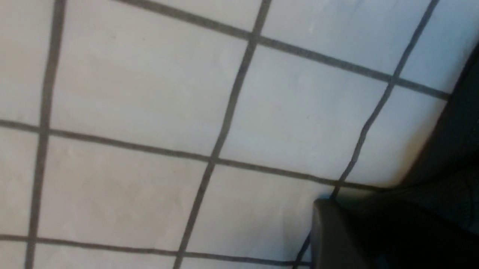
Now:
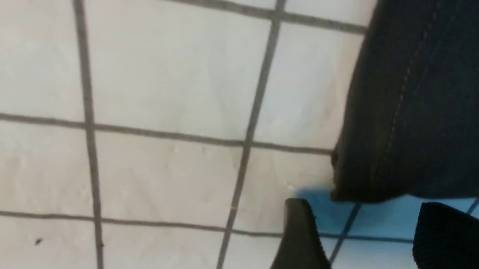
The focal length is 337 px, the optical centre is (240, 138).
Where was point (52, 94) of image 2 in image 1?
[159, 231]
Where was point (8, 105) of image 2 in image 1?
[119, 239]
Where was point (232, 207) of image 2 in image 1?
out of view
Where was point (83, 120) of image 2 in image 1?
[176, 249]
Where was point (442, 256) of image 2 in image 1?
on the gripper
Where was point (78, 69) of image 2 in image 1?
[186, 213]
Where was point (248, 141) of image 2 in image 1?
[298, 262]
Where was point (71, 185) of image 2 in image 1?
out of view
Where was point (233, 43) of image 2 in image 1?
[304, 197]
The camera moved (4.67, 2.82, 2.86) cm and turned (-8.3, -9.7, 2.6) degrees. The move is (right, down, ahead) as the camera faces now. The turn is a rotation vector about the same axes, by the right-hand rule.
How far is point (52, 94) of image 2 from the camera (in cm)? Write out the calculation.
In image 1: (159, 231)
Lens distortion: small
Without the rotation = (159, 231) rotated by (8.3, 9.7, -2.6) degrees = (222, 181)
Shift in x = 222 − 52 = 170 px
Pixels from centre = 222 − 240 = -18 px
Depth = (focal length × move right − pixels from centre × move ahead) / shift = (337 × 4.67 − (-18) × 2.86) / 170 = (1573.79 − (-51.48)) / 170 = 1625.27 / 170 = 9.6 cm
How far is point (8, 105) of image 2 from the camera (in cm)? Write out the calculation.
In image 1: (119, 239)
Lens distortion: small
Without the rotation = (119, 239) rotated by (8.3, 9.7, -2.6) degrees = (186, 188)
Shift in x = 186 − 8 = 178 px
Pixels from centre = 186 − 240 = -54 px
Depth = (focal length × move right − pixels from centre × move ahead) / shift = (337 × 4.67 − (-54) × 2.86) / 178 = (1573.79 − (-154.44)) / 178 = 1728.23 / 178 = 9.7 cm
